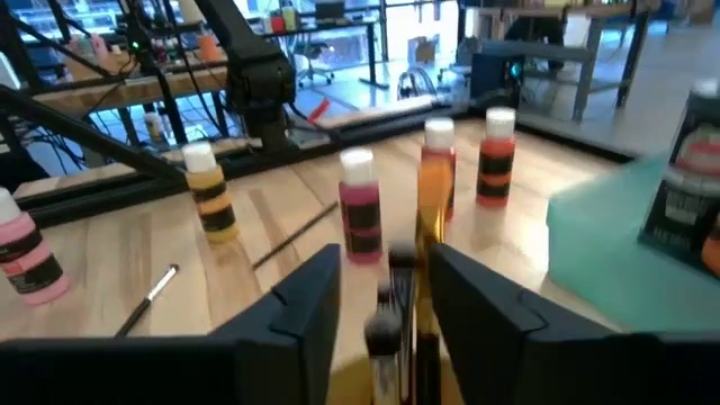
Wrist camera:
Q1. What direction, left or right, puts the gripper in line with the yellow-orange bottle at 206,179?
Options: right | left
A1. left

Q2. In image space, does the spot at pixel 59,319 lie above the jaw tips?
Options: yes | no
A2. no

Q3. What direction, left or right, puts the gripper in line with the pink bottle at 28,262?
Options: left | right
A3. left

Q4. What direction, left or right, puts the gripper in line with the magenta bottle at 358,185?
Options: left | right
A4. left

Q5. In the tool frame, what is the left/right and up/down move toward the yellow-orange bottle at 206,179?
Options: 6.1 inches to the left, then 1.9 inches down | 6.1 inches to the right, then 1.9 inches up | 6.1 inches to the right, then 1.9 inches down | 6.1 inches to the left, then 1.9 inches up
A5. 6.1 inches to the left, then 1.9 inches down

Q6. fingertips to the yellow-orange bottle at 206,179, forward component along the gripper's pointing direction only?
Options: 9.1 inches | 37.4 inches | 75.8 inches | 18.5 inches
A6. 9.1 inches

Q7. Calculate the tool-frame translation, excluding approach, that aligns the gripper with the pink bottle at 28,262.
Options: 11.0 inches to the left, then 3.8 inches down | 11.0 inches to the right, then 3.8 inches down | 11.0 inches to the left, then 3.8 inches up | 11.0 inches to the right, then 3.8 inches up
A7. 11.0 inches to the left, then 3.8 inches down

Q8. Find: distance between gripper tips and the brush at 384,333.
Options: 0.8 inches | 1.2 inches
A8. 0.8 inches

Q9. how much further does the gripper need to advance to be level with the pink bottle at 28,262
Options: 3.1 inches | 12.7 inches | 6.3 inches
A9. 6.3 inches

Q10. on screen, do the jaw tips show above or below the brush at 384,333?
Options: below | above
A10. above

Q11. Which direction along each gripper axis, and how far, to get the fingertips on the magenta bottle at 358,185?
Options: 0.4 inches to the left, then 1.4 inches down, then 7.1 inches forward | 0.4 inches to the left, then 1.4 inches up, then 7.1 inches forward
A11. 0.4 inches to the left, then 1.4 inches down, then 7.1 inches forward

